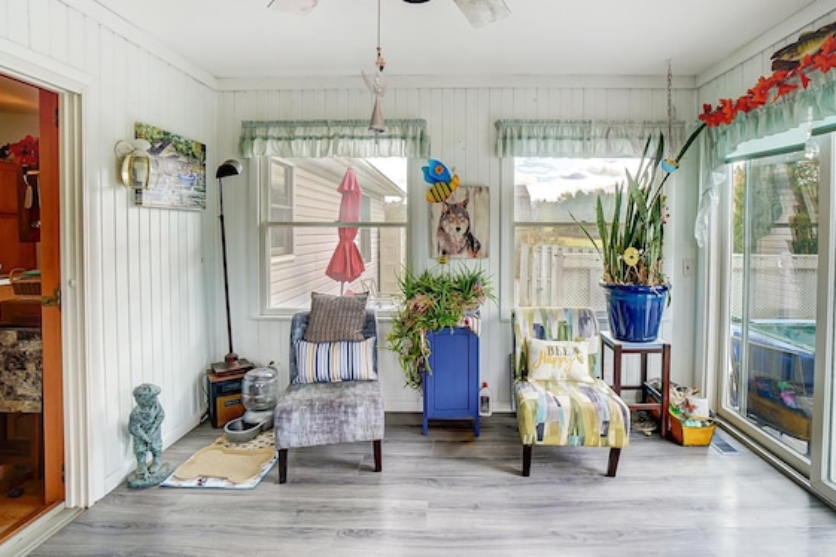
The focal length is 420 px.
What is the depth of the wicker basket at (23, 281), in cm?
244.9
